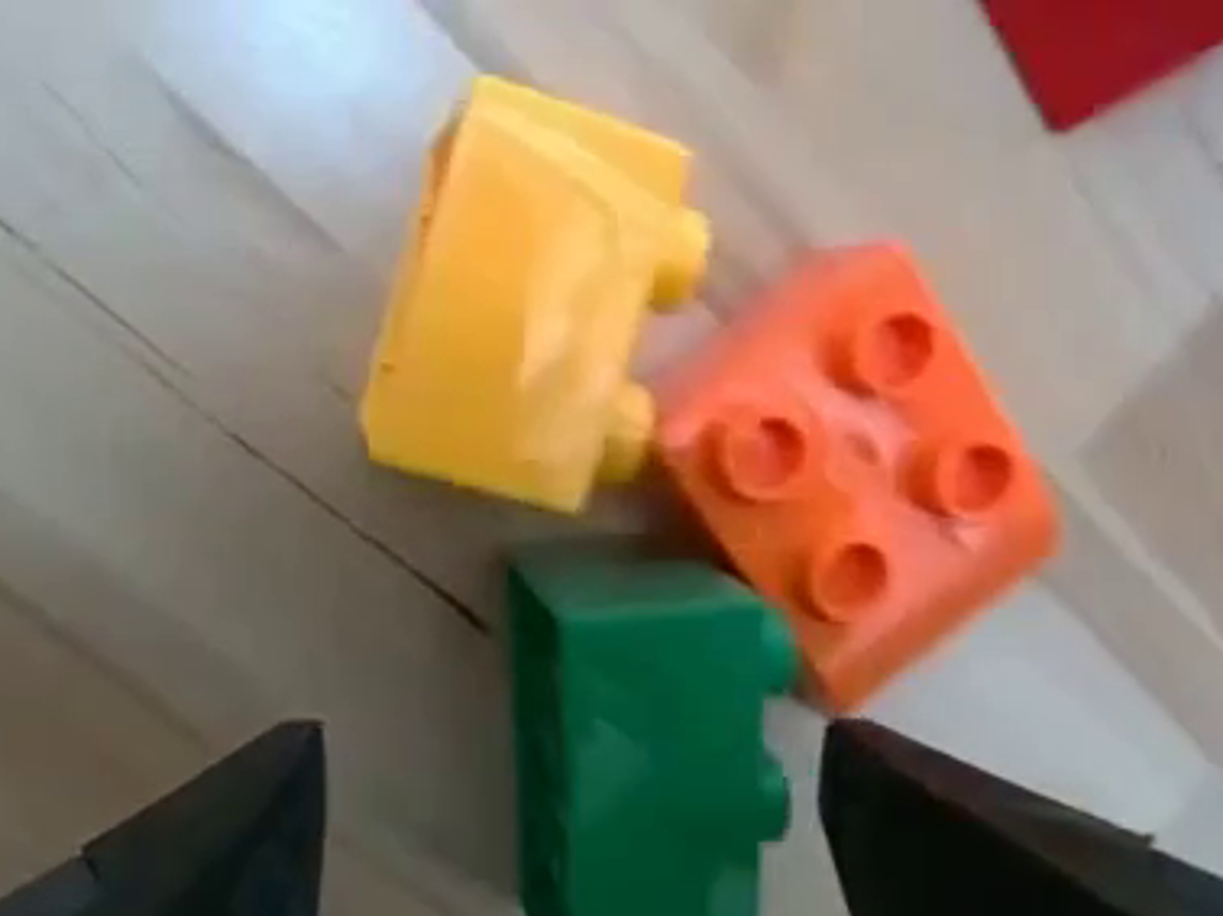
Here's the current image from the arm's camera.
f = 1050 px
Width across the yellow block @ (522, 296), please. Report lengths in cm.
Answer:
Approximately 2.1cm.
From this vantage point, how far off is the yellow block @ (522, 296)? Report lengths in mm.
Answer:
The yellow block @ (522, 296) sits about 87mm away.
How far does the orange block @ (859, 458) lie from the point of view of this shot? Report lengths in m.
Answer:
The camera is 0.106m from the orange block @ (859, 458).
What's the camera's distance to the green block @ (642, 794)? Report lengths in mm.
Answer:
It's about 99mm away.
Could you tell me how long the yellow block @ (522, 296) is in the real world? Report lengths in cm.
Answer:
About 3.2cm, I think.
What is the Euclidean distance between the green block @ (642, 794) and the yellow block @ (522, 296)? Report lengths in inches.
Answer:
Around 1.8in.
